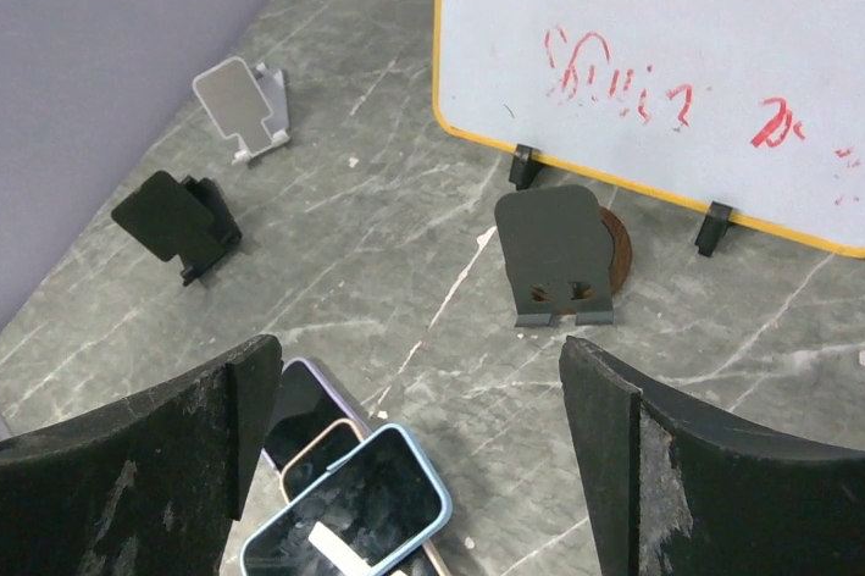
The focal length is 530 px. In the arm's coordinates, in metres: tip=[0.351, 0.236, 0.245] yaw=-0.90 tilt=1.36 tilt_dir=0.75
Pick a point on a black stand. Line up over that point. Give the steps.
Black stand: pixel (173, 215)
Going straight down, the gripper lands at: (561, 463)
Error right in the picture ≈ -0.333 m
Error up in the picture ≈ 0.232 m
Picture right, in the arm's axes = (cos(yaw), sin(yaw)) = (cos(-0.90), sin(-0.90)) = (0.622, -0.783)
Picture up, in the arm's axes = (-sin(yaw), cos(yaw)) = (0.783, 0.622)
Move = error right * picture right + error up * picture up = -0.333 * (0.622, -0.783) + 0.232 * (0.783, 0.622) = (-0.025, 0.405) m
Goal = tip + move = (0.351, 0.236) + (-0.025, 0.405) = (0.326, 0.641) m
Distance to move = sqrt((-0.025)^2 + 0.405^2) = 0.406 m
Lined up before moving (within 0.02 m)? 0.406 >= 0.02, so no
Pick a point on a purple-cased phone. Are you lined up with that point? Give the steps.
Purple-cased phone: pixel (310, 405)
Going straight down, the gripper lands at: (561, 463)
Error right in the picture ≈ -0.189 m
Error up in the picture ≈ 0.051 m
Picture right, in the arm's axes = (cos(yaw), sin(yaw)) = (cos(-0.90), sin(-0.90)) = (0.622, -0.783)
Picture up, in the arm's axes = (-sin(yaw), cos(yaw)) = (0.783, 0.622)
Move = error right * picture right + error up * picture up = -0.189 * (0.622, -0.783) + 0.051 * (0.783, 0.622) = (-0.078, 0.180) m
Goal = tip + move = (0.351, 0.236) + (-0.078, 0.180) = (0.273, 0.416) m
Distance to move = sqrt((-0.078)^2 + 0.180^2) = 0.196 m
Lined up (within 0.02 m)? 0.196 >= 0.02, so no
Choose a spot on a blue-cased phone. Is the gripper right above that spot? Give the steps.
Blue-cased phone: pixel (356, 521)
Going straight down, the gripper lands at: (561, 463)
Error right in the picture ≈ -0.129 m
Error up in the picture ≈ -0.035 m
Picture right, in the arm's axes = (cos(yaw), sin(yaw)) = (cos(-0.90), sin(-0.90)) = (0.622, -0.783)
Picture up, in the arm's axes = (-sin(yaw), cos(yaw)) = (0.783, 0.622)
Move = error right * picture right + error up * picture up = -0.129 * (0.622, -0.783) + (-0.035) * (0.783, 0.622) = (-0.108, 0.079) m
Goal = tip + move = (0.351, 0.236) + (-0.108, 0.079) = (0.243, 0.315) m
Distance to move = sqrt((-0.108)^2 + 0.079^2) = 0.134 m
Lined up (within 0.02 m)? 0.134 >= 0.02, so no
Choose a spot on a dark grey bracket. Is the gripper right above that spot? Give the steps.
Dark grey bracket: pixel (554, 234)
Going straight down, the gripper lands at: (561, 463)
Error right in the picture ≈ 0.019 m
Error up in the picture ≈ 0.134 m
Picture right, in the arm's axes = (cos(yaw), sin(yaw)) = (cos(-0.90), sin(-0.90)) = (0.622, -0.783)
Picture up, in the arm's axes = (-sin(yaw), cos(yaw)) = (0.783, 0.622)
Move = error right * picture right + error up * picture up = 0.019 * (0.622, -0.783) + 0.134 * (0.783, 0.622) = (0.117, 0.068) m
Goal = tip + move = (0.351, 0.236) + (0.117, 0.068) = (0.468, 0.304) m
Distance to move = sqrt(0.117^2 + 0.068^2) = 0.135 m
Lined up (within 0.02 m)? 0.135 >= 0.02, so no
